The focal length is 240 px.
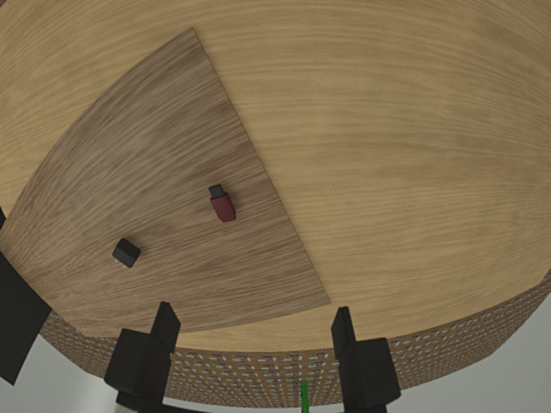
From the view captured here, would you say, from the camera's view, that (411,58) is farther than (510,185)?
No

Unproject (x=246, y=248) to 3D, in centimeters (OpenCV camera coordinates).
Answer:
(-3.1, 4.4, 25.1)

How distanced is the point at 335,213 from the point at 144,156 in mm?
190

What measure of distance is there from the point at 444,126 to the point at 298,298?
0.263 m

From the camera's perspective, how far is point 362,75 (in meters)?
0.163

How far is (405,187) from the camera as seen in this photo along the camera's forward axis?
0.706 feet

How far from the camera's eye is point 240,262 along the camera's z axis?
0.864 ft

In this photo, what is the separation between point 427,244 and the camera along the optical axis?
0.257 m

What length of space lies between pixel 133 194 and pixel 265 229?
0.464 ft

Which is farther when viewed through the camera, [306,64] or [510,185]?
[510,185]

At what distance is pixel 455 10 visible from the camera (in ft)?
0.391

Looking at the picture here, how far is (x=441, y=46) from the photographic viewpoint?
0.141 meters

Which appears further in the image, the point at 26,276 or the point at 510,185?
the point at 26,276

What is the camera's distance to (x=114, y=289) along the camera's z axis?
306mm

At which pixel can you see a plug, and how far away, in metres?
(222, 204), 0.212 metres

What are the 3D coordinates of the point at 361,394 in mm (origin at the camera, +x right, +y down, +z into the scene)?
(31, 68, 64)

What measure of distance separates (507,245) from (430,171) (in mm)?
263

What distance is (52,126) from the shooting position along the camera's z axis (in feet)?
0.567

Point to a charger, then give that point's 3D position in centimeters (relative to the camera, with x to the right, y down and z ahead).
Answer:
(126, 253), at (-17.1, 5.4, 23.7)
